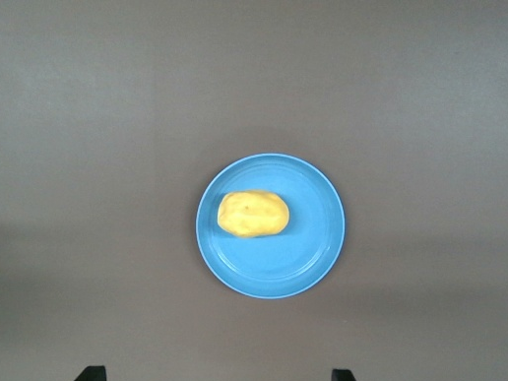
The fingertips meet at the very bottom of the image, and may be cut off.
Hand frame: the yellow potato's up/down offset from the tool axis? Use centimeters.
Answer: up: 5.3 centimetres
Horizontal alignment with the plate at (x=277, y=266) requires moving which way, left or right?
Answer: right
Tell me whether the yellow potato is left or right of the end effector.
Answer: right
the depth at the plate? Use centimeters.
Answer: 54.5 centimetres
